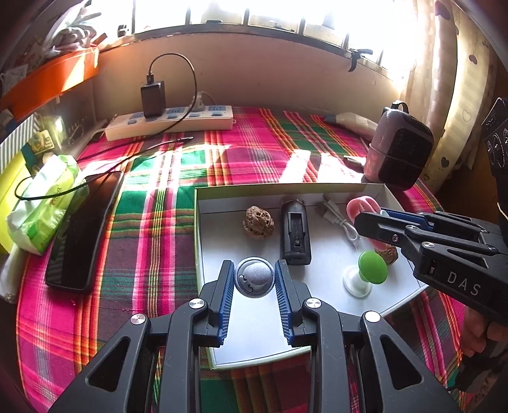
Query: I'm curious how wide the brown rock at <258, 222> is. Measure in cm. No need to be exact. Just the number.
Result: 3
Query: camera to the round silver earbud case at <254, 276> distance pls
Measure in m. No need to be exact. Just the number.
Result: 0.10
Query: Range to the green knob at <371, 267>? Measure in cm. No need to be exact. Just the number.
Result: 14
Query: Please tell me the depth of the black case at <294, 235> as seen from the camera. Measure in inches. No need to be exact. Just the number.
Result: 7
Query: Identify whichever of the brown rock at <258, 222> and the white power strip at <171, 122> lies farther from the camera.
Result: white power strip
